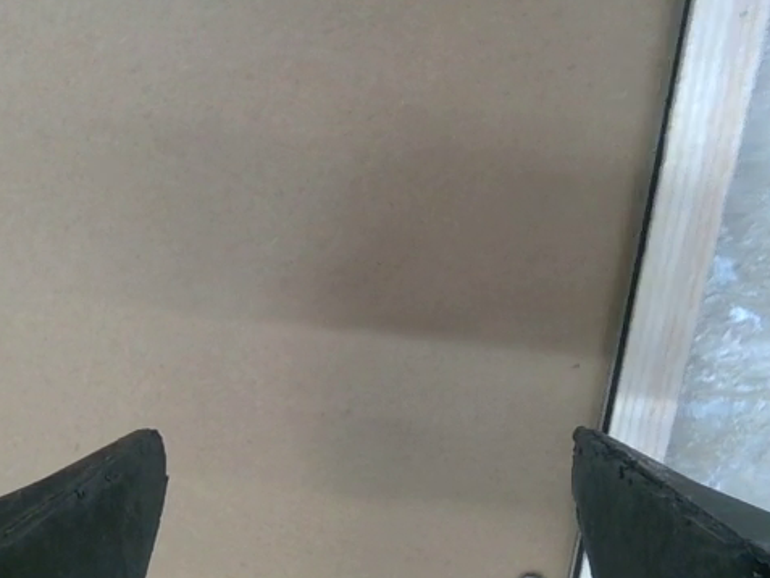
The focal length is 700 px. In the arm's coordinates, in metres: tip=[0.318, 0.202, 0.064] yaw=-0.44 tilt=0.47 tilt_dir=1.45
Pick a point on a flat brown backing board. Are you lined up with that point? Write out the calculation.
Flat brown backing board: pixel (167, 170)
Spot straight below the gripper: (397, 358)
Offset right in the picture ≈ -0.059 m
Offset up in the picture ≈ 0.051 m
Picture right, in the arm's axes = (cos(yaw), sin(yaw)) = (cos(-0.44), sin(-0.44)) = (0.905, -0.426)
Picture up, in the arm's axes = (-sin(yaw), cos(yaw)) = (0.426, 0.905)
Move = offset right × picture right + offset up × picture up = -0.059 × (0.905, -0.426) + 0.051 × (0.426, 0.905) = (-0.032, 0.071) m
Goal = tip + move = (0.318, 0.202) + (-0.032, 0.071) = (0.286, 0.273) m
Length of the move = √((-0.032)² + 0.071²) = 0.078 m
Lined up (within 0.02 m)? 0.078 ≥ 0.02, so no
